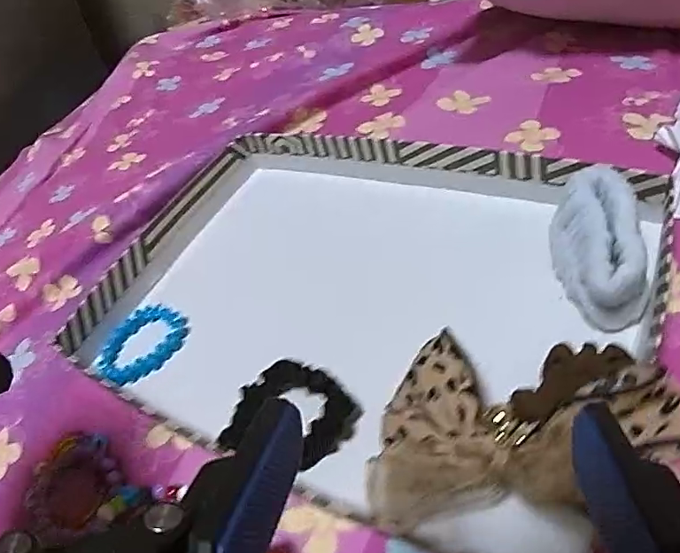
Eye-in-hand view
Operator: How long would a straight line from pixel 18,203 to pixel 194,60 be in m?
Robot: approximately 0.317 meters
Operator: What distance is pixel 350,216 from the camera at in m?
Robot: approximately 0.373 meters
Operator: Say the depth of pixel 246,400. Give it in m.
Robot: approximately 0.280 meters
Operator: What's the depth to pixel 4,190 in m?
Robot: approximately 0.663 meters
